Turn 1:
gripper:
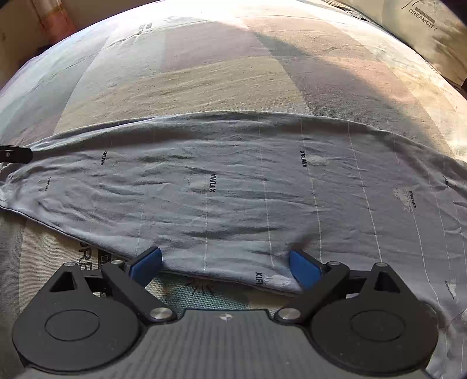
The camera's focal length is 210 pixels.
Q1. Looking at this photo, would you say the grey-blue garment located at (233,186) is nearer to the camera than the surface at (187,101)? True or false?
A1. true

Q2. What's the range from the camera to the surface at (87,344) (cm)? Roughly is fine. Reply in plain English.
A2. The distance from the camera to the surface at (87,344) is 4 cm.

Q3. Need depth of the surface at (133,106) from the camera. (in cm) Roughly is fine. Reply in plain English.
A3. As far as I can tell, the surface at (133,106) is 24 cm from the camera.

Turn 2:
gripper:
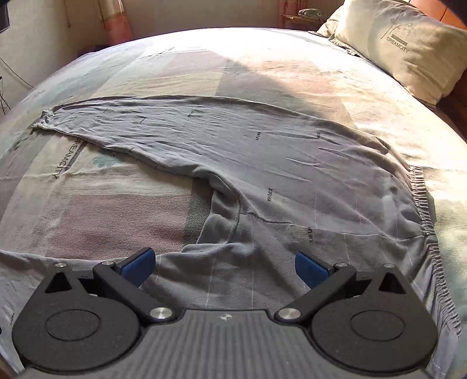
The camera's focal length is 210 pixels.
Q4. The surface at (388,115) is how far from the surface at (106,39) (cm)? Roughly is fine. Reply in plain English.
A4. Going straight from the surface at (106,39) to the surface at (388,115) covers 276 cm.

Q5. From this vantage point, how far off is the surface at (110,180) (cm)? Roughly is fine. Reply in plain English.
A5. The camera's distance to the surface at (110,180) comes out to 25 cm.

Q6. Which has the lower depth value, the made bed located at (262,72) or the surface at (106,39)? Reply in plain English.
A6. Out of the made bed located at (262,72) and the surface at (106,39), closest to the camera is the made bed located at (262,72).

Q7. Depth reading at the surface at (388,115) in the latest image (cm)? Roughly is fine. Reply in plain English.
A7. In camera coordinates, the surface at (388,115) in the latest image has a depth of 33 cm.

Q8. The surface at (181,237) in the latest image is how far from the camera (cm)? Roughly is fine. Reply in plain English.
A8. The distance from the camera to the surface at (181,237) in the latest image is 20 cm.

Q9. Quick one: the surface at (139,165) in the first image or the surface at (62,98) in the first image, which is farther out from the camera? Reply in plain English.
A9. Of the surface at (62,98) in the first image and the surface at (139,165) in the first image, the more distant from the viewpoint is the surface at (62,98) in the first image.

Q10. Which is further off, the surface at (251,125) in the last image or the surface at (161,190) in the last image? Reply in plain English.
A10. Out of the surface at (251,125) in the last image and the surface at (161,190) in the last image, the one further from the camera is the surface at (251,125) in the last image.

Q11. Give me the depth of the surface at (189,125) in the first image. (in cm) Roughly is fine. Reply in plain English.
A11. The camera sees the surface at (189,125) in the first image at a depth of 21 cm.

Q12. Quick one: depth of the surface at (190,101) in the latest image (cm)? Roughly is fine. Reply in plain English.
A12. Measured from the camera, the surface at (190,101) in the latest image is 35 cm away.

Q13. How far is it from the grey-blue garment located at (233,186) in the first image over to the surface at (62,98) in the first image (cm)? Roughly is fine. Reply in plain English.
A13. The actual distance between the grey-blue garment located at (233,186) in the first image and the surface at (62,98) in the first image is close to 37 cm.

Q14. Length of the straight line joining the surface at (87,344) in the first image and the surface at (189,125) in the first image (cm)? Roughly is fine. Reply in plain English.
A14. The surface at (87,344) in the first image and the surface at (189,125) in the first image are 21 cm apart.

